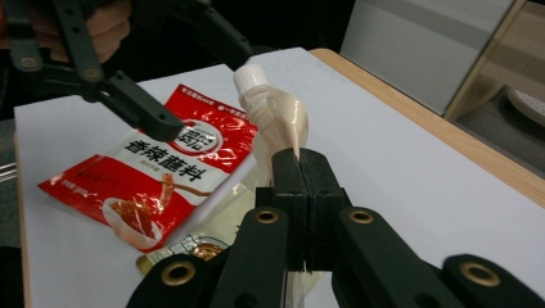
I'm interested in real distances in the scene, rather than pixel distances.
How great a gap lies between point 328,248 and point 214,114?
0.343 metres

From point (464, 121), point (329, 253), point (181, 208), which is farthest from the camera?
point (464, 121)

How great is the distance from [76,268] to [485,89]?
1.817 metres

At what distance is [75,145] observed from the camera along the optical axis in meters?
0.344

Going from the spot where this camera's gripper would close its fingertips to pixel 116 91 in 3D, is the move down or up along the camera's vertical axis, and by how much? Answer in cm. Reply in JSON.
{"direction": "up", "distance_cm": 3.9}

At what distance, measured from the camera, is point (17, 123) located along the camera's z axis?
0.363 metres

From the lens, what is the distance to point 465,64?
1224mm

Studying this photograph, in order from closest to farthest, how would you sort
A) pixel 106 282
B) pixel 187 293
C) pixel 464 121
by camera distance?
pixel 187 293
pixel 106 282
pixel 464 121

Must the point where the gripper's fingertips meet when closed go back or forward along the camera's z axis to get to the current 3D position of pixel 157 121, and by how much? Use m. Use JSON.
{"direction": "forward", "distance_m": 0.027}

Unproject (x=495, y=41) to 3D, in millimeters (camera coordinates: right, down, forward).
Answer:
(906, -457, 1117)

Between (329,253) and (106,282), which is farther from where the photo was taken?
(106,282)

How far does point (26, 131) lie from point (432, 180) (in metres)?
0.519

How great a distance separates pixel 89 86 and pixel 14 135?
0.323 metres

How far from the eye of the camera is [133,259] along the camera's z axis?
0.821 feet

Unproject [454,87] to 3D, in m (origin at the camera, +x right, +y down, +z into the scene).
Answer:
(0.863, -0.315, 1.305)

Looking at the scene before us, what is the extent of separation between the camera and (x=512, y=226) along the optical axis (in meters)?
0.306

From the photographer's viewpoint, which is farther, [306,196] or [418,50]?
[418,50]

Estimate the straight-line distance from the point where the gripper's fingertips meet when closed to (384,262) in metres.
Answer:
0.061

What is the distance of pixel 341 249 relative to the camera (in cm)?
7.4

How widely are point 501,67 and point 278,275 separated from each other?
1497 millimetres

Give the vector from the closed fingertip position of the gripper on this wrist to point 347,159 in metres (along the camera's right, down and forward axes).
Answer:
(0.090, -0.001, 0.250)

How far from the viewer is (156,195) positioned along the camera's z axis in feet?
0.928

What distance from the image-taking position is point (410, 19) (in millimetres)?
1327

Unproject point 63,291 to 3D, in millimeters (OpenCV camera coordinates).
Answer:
(-171, 114, 228)

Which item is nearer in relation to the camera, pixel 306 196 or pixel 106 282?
pixel 306 196

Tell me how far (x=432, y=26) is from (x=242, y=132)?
1305 mm

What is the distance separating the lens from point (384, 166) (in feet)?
1.181
